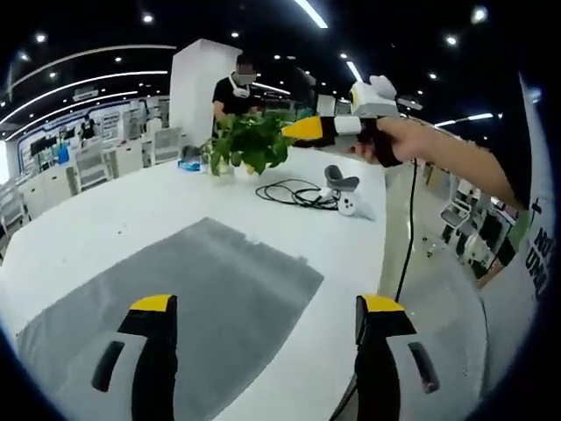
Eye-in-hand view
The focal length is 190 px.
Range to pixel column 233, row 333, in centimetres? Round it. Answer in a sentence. Seen from the camera, pixel column 233, row 333 lies at a depth of 23 centimetres.
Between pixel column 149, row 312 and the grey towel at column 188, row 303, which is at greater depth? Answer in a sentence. Given pixel column 149, row 312 and the grey towel at column 188, row 303, the farther one from the lens is the grey towel at column 188, row 303.
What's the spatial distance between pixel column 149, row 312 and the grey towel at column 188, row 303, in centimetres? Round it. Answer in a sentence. Measured point to point, pixel column 149, row 312 and the grey towel at column 188, row 303 are 22 centimetres apart.
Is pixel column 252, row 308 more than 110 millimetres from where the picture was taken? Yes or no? Yes.
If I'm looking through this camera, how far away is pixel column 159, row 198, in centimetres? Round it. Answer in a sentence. Pixel column 159, row 198 has a depth from the camera of 57 centimetres.
